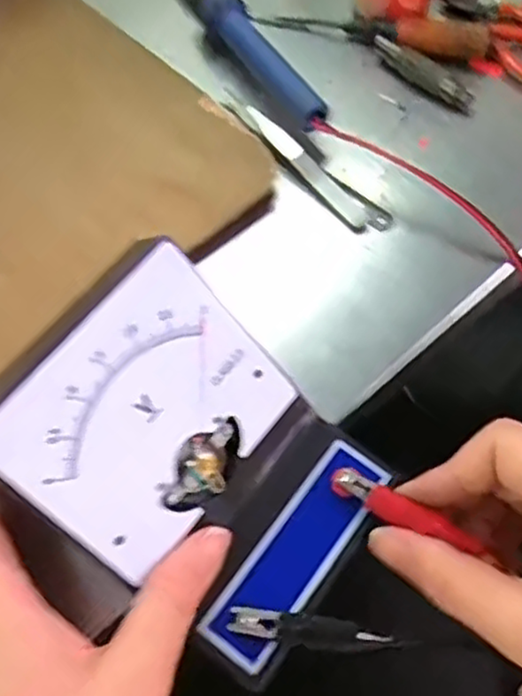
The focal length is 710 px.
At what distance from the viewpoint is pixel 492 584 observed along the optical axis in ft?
0.793

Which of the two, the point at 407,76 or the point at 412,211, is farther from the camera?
the point at 407,76

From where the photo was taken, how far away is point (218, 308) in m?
0.256

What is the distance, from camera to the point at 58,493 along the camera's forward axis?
0.226m

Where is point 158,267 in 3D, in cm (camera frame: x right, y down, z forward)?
(-3.5, -2.7, 24.3)

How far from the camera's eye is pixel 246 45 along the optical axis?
39.4 cm

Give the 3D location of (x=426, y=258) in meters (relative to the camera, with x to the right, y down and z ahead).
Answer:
(0.081, -0.043, 0.341)

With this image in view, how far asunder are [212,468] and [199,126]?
199 millimetres

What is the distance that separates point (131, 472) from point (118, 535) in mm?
21

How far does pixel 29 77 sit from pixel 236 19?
0.123 metres

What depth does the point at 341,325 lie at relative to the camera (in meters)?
0.324

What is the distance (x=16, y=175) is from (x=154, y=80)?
9.2cm

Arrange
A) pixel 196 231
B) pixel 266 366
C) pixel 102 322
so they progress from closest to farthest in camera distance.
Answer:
1. pixel 102 322
2. pixel 266 366
3. pixel 196 231

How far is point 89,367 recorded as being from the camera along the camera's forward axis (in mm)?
230

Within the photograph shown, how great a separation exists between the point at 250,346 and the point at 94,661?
0.118 m

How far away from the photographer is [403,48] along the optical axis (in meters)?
0.400

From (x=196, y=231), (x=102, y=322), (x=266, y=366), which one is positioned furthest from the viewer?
(x=196, y=231)

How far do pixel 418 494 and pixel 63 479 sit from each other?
12.8 cm

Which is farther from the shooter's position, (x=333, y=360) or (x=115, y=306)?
(x=333, y=360)

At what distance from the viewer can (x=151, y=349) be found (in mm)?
242

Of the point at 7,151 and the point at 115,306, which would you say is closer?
the point at 115,306

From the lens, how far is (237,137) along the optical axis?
37.0 cm

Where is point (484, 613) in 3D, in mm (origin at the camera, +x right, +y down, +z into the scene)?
(76, 91, 239)
